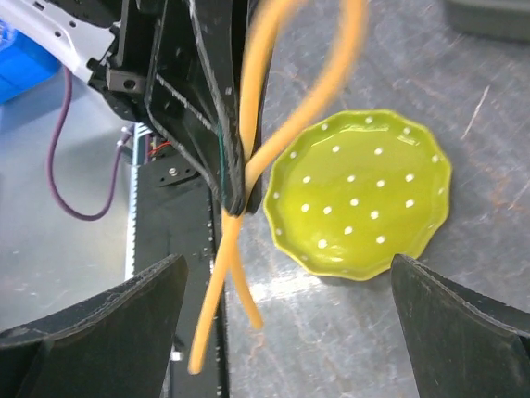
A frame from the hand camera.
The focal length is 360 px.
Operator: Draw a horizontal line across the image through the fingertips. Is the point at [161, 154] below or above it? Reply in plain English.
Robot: The point at [161, 154] appears above the fingertips in the image.
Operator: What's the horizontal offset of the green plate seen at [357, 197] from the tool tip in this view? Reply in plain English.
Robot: 2.8 in right to line up with the green plate.
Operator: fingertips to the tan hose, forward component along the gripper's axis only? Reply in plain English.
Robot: 3.6 in from the fingertips.
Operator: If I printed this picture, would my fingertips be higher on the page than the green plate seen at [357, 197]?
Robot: No.
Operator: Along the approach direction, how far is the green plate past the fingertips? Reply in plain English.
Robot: Around 7.3 in forward.
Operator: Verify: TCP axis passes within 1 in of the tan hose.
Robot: no
